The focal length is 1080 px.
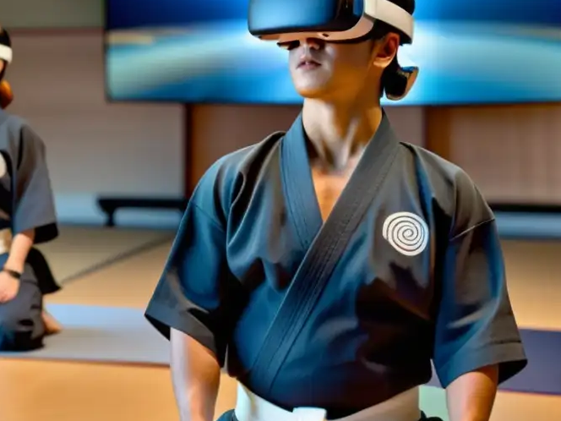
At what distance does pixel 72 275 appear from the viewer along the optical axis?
4.88 metres

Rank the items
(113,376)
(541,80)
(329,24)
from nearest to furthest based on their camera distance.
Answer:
(329,24), (113,376), (541,80)

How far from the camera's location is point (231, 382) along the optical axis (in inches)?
122

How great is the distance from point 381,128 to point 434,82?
4.65m

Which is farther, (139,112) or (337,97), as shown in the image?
(139,112)

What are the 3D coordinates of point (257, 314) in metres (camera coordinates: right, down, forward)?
(-0.03, 0.15, 1.59)

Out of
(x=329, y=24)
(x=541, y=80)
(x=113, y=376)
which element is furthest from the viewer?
(x=541, y=80)

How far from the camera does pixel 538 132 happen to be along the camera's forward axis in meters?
6.40

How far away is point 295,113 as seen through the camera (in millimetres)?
6621

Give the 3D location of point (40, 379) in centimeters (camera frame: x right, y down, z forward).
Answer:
(-70, 49, 311)

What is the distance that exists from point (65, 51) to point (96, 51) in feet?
0.68

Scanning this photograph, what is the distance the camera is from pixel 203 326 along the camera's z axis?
5.27ft

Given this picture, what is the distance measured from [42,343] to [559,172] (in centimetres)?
382

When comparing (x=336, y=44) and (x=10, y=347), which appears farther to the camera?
(x=10, y=347)

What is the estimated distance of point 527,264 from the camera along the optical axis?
17.3ft

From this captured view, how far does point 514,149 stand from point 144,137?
228 cm

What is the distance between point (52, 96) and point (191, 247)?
5.46 metres

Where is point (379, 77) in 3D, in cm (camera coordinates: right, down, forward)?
(15, -20, 164)

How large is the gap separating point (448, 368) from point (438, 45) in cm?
482

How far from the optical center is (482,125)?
6.47 meters

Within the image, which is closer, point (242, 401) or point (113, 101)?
point (242, 401)

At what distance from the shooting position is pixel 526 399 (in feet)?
9.78

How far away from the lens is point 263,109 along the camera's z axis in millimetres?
6704
